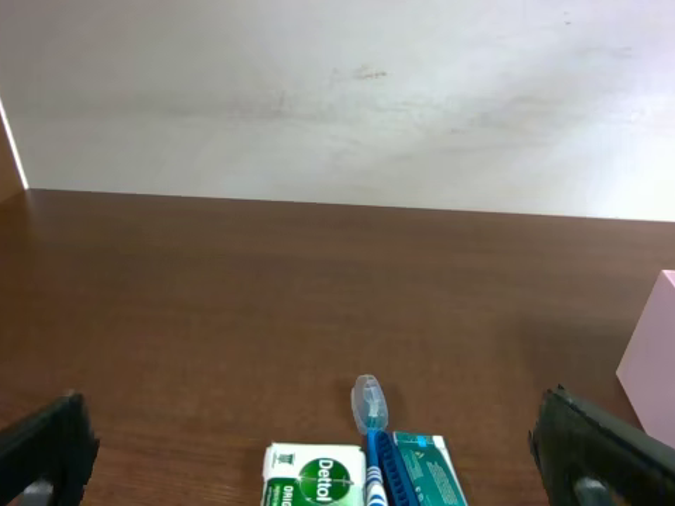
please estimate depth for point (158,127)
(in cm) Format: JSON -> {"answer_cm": 61.6}
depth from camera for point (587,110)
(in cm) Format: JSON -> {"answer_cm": 54.3}
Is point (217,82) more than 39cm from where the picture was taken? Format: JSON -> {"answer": true}
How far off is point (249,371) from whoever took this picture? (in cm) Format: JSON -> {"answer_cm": 34.8}
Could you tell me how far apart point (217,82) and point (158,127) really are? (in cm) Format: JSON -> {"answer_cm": 11.0}
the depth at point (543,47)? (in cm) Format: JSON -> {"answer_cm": 51.6}
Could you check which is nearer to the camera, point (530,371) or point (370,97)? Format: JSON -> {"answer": "point (530,371)"}
